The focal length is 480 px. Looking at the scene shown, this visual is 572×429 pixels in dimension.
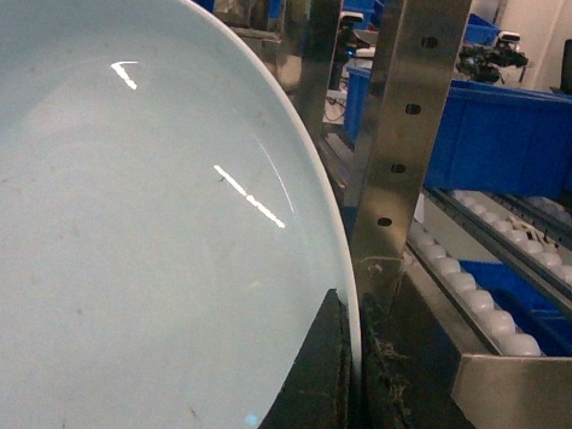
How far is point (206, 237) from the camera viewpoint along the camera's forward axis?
121 millimetres

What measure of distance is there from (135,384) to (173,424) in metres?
0.015

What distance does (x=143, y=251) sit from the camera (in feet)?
0.420

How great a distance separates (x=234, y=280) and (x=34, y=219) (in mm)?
68

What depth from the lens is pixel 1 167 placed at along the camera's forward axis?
15.0 cm

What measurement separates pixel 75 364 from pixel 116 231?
1.48 inches

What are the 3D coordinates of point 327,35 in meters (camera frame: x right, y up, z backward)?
(0.028, 0.120, -0.319)

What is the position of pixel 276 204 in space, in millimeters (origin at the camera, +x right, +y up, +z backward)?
(-2, 2, -111)

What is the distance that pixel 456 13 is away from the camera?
13.54 inches

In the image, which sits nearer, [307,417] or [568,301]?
[307,417]

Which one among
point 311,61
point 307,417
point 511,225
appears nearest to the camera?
point 307,417

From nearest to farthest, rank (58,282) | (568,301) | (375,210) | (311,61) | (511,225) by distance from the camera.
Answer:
(58,282)
(311,61)
(375,210)
(568,301)
(511,225)

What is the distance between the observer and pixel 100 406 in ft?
0.423

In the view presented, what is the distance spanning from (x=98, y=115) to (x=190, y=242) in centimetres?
4.7

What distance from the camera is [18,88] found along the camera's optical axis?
0.476 feet

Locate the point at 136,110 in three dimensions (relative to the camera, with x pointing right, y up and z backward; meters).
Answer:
(-0.040, 0.028, -0.130)

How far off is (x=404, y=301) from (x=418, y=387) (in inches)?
14.77

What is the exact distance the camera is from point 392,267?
44.3 cm

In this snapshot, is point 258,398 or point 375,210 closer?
point 258,398

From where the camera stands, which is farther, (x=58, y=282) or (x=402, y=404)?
(x=58, y=282)

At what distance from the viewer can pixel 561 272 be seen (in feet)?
1.911

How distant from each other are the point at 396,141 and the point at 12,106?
0.974 feet

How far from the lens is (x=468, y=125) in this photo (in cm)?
84.1
